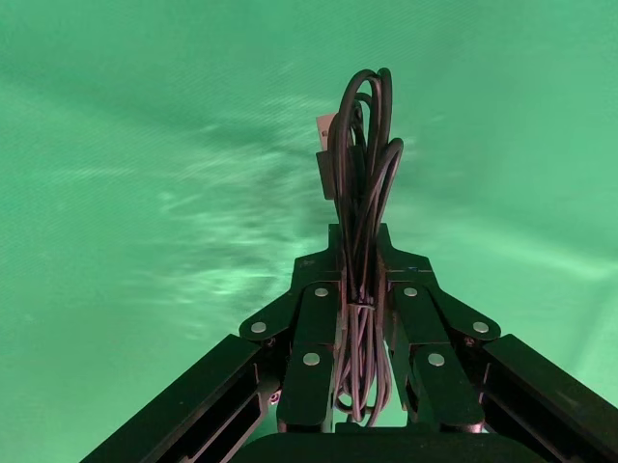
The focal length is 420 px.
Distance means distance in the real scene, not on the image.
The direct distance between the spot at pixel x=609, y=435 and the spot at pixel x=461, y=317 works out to 3.9 centimetres.
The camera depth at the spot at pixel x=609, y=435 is 6.9 centimetres.
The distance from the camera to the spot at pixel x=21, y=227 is 18.5 centimetres.
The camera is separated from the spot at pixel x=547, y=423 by 7.9 centimetres.
